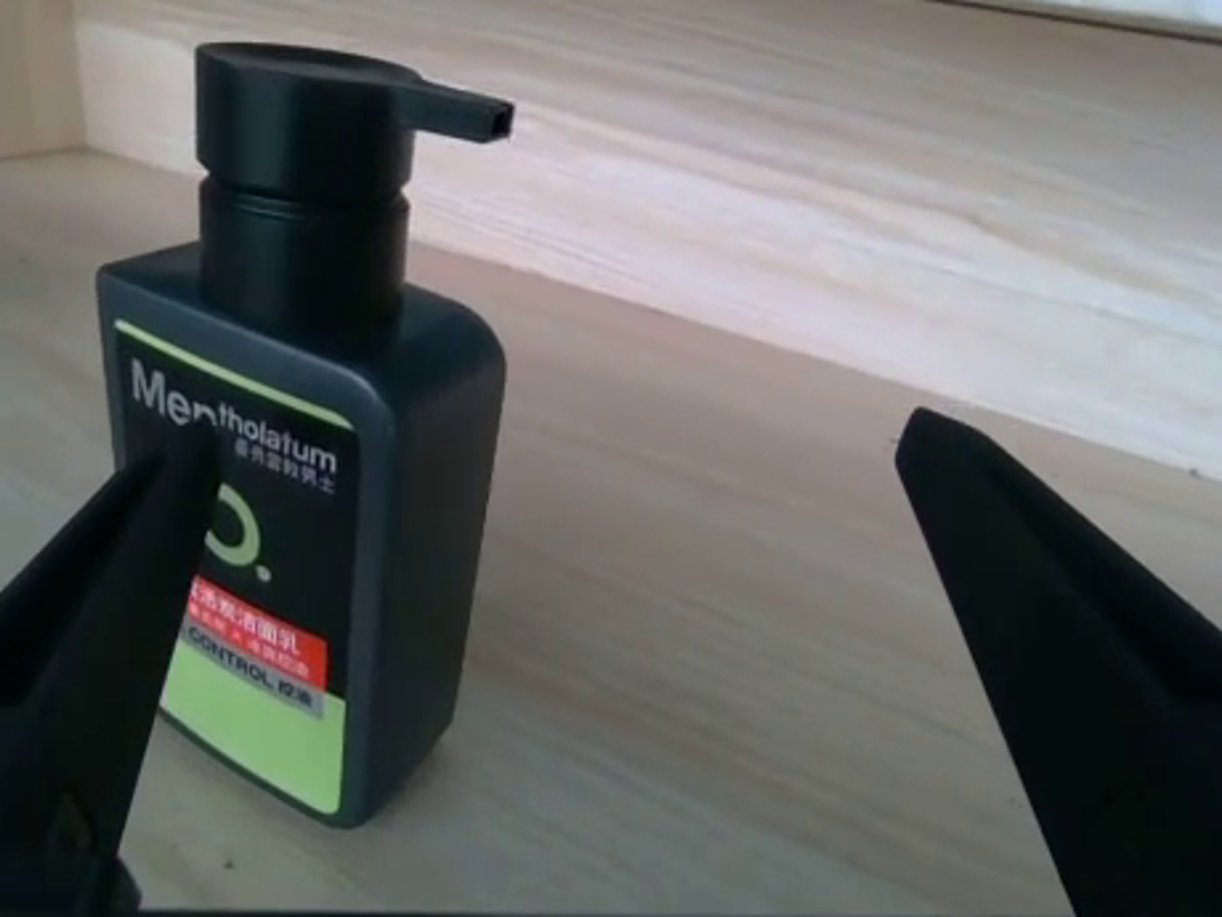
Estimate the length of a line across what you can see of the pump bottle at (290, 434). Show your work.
True size ≈ 6.8 cm
Opposite edges: (113, 429), (496, 440)
Size in the image = √((496 - 113)² + (440 - 429)²) = 383 px
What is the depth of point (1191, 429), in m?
0.376
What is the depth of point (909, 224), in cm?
38.8
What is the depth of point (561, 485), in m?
0.306
